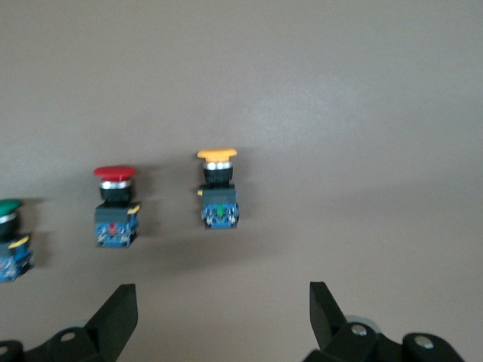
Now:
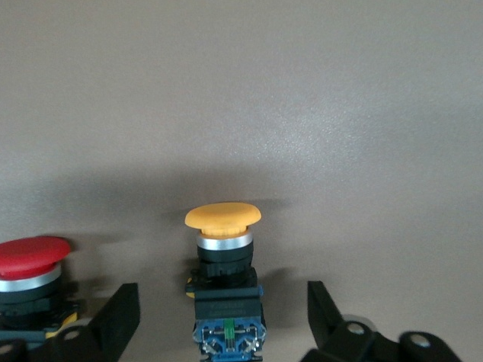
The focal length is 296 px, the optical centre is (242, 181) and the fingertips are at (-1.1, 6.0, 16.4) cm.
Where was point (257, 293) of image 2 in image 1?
[234, 193]
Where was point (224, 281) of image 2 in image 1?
[217, 185]
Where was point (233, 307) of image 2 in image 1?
[222, 199]
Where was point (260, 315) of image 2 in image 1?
[235, 203]
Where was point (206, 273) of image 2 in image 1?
[208, 181]
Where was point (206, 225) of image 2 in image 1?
[208, 155]
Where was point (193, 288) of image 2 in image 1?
[201, 188]
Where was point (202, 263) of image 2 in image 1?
[206, 176]
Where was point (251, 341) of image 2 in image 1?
[231, 217]
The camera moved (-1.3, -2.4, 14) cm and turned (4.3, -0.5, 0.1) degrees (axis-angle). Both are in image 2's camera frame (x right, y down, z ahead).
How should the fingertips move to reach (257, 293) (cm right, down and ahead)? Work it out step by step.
Same point in image 1: (234, 193)
Lens distortion: small
Corrected for the turn = (234, 193) rotated by (-4.3, 0.5, -0.1) degrees = (237, 215)
Shift in y = 215 - 293 = -78 px
Pixels from centre = 215 - 181 = 34 px
Depth = (focal length * move down - pixels from centre * move ahead) / shift = (296 * (-2.4) - 34 * 14) / (-78) = (-710.4 - 476) / (-78) = -1186.4 / (-78) = 15.2 cm
Right of the camera = (x - centre x) * depth / focal length = (257 - 242) * 15.2 / 296 = 0.8 cm
Down from the camera = (y - centre y) * depth / focal length = (293 - 181) * 15.2 / 296 = 5.8 cm
From the fingertips = (right, down, depth) - fingertips = (0.8, 5.8, 15.2) - (-1.1, 6.0, 16.4) = (1.9, -0.2, -1.2) cm
Would closing now pinch that exact spot? yes
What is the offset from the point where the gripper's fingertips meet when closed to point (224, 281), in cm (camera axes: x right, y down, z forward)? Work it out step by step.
Same point in image 1: (217, 185)
Lens distortion: small
Corrected for the turn = (217, 185) rotated by (-4.3, 0.5, -0.1) degrees = (220, 207)
Shift in y = 207 - 281 = -74 px
Pixels from centre = 207 - 181 = 26 px
Depth = (focal length * move down - pixels from centre * move ahead) / shift = (296 * (-2.4) - 26 * 14) / (-74) = (-710.4 - 364) / (-74) = -1074.4 / (-74) = 14.5 cm
Right of the camera = (x - centre x) * depth / focal length = (224 - 242) * 14.5 / 296 = -0.9 cm
Down from the camera = (y - centre y) * depth / focal length = (281 - 181) * 14.5 / 296 = 4.9 cm
From the fingertips = (right, down, depth) - fingertips = (-0.9, 4.9, 14.5) - (-1.1, 6.0, 16.4) = (0.2, -1.1, -1.9) cm
Would closing now pinch that exact spot? maybe
